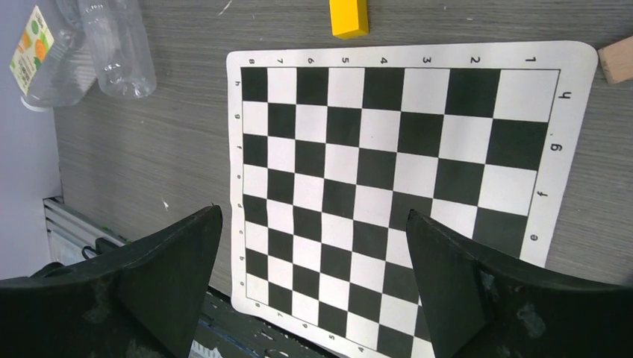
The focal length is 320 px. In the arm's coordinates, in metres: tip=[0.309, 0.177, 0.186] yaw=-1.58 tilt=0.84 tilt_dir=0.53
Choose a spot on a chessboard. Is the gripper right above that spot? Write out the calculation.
Chessboard: pixel (378, 132)
Where the gripper would land: (408, 169)
Error right in the image ≈ -0.028 m
Error up in the image ≈ 0.033 m
Image right, in the arm's axes = (cos(yaw), sin(yaw)) = (cos(-1.58), sin(-1.58)) = (-0.009, -1.000)
Image up, in the arm's axes = (-sin(yaw), cos(yaw)) = (1.000, -0.009)
Move = error right · image right + error up · image up = -0.028 · (-0.009, -1.000) + 0.033 · (1.000, -0.009) = (0.033, 0.028) m
Goal = tip + move = (0.309, 0.177) + (0.033, 0.028) = (0.342, 0.205) m
Distance to move = √(0.033² + 0.028²) = 0.043 m
Lined up (within 0.02 m)? 0.043 ≥ 0.02, so no
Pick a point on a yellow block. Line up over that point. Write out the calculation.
Yellow block: pixel (354, 25)
Where the gripper would land: (408, 169)
Error right in the image ≈ -0.042 m
Error up in the image ≈ 0.122 m
Image right, in the arm's axes = (cos(yaw), sin(yaw)) = (cos(-1.58), sin(-1.58)) = (-0.009, -1.000)
Image up, in the arm's axes = (-sin(yaw), cos(yaw)) = (1.000, -0.009)
Move = error right · image right + error up · image up = -0.042 · (-0.009, -1.000) + 0.122 · (1.000, -0.009) = (0.122, 0.041) m
Goal = tip + move = (0.309, 0.177) + (0.122, 0.041) = (0.431, 0.218) m
Distance to move = √(0.122² + 0.041²) = 0.129 m
Lined up before the move (within 0.02 m)? 0.129 ≥ 0.02, so no
